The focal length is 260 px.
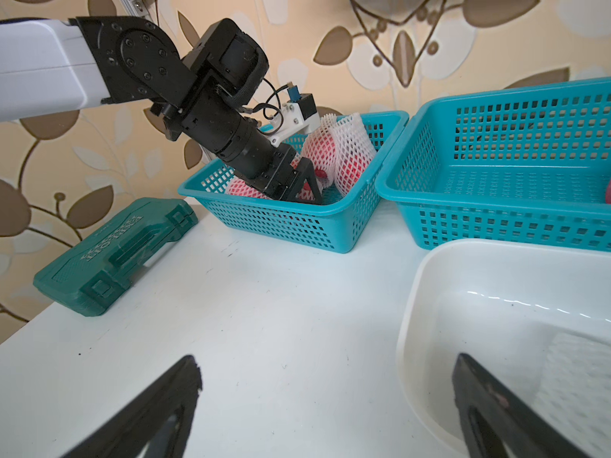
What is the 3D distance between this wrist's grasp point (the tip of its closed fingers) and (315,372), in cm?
18.2

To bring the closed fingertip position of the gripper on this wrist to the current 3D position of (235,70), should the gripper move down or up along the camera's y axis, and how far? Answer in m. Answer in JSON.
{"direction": "up", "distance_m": 0.199}

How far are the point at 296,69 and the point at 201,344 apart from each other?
0.488 m

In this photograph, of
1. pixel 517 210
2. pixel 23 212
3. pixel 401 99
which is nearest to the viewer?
pixel 517 210

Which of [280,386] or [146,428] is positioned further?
[280,386]

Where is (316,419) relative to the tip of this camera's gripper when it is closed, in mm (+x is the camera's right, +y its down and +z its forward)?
(4, 107, 132)

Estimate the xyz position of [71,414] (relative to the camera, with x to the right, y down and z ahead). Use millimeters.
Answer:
(-276, 204, 324)

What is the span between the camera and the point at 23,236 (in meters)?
0.546

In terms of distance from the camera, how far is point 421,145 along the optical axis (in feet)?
1.212

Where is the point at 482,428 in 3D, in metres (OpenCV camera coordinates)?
(0.056, 0.059, 0.078)

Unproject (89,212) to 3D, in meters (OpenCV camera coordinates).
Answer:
(-0.495, -0.037, 0.622)

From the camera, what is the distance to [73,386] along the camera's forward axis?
1.167 feet

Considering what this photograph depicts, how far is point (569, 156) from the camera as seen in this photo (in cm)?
33.8

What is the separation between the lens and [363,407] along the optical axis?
22.2 centimetres

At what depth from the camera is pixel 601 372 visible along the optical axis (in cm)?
18.3

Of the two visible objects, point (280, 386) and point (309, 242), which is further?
point (309, 242)

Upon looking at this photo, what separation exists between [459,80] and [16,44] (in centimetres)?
49.7

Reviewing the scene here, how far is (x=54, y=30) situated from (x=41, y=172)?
48.8 centimetres

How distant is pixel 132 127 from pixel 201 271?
17.89 inches

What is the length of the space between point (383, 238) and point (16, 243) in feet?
2.300

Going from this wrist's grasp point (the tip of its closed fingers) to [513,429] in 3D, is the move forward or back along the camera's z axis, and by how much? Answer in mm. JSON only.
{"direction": "back", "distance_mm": 31}

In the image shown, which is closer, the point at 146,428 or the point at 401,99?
the point at 146,428

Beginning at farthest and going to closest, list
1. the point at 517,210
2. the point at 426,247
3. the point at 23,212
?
the point at 23,212
the point at 426,247
the point at 517,210

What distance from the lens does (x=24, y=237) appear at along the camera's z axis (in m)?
0.548

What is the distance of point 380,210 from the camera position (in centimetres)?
40.8

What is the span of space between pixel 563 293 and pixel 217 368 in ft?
1.152

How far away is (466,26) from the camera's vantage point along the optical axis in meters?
0.344
